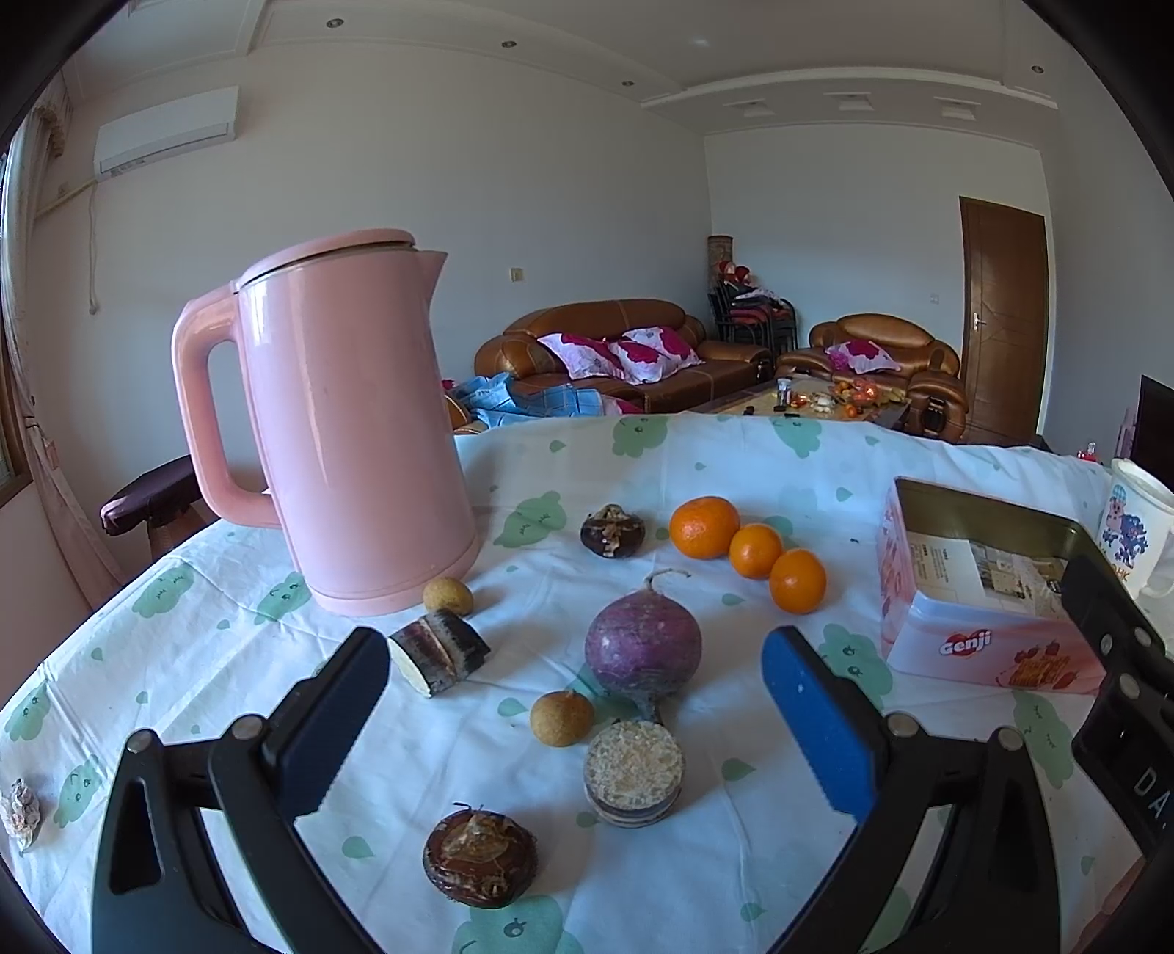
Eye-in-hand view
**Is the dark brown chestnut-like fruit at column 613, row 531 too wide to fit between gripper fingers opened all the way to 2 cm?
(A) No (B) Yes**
(B) Yes

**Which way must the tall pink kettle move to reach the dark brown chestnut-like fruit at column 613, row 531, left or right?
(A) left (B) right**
(B) right

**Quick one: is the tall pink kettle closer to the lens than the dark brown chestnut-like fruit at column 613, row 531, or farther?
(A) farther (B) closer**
(B) closer

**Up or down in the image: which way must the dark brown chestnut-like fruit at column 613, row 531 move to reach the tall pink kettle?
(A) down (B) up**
(B) up

